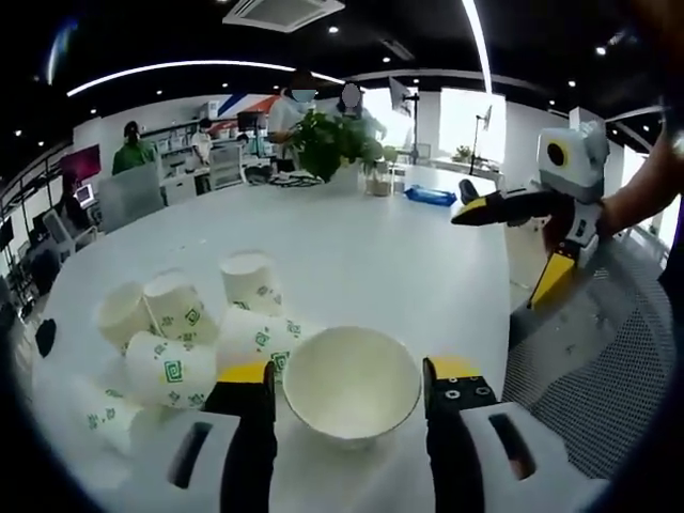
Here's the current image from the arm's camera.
Q: Distance from pixel (158, 229) to pixel (455, 80)? (Unit: cm) Digits only.
A: 588
Q: How far is pixel (219, 179) from where the picture was taken? (Unit: cm) Digits only.
A: 244
Q: Compute the norm of the vector from pixel (379, 295) to pixel (219, 179). (Unit: cm) Digits only.
A: 291
Q: Which has more distance from the camera: pixel (158, 229) or pixel (455, 80)?
A: pixel (455, 80)
